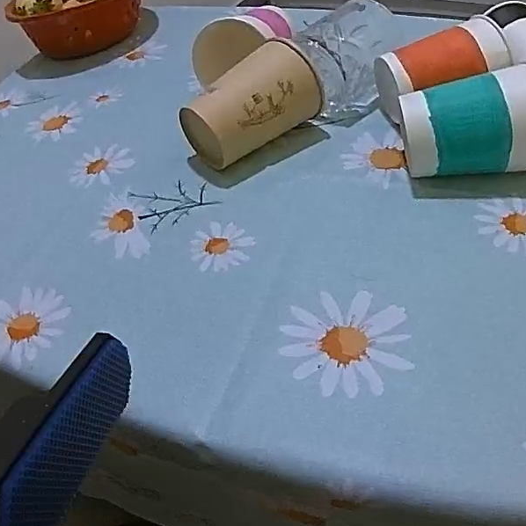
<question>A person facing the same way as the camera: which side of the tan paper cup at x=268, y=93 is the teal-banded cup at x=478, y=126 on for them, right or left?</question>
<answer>right</answer>
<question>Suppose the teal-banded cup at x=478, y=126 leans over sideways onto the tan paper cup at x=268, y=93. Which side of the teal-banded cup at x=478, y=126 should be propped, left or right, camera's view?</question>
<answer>left</answer>
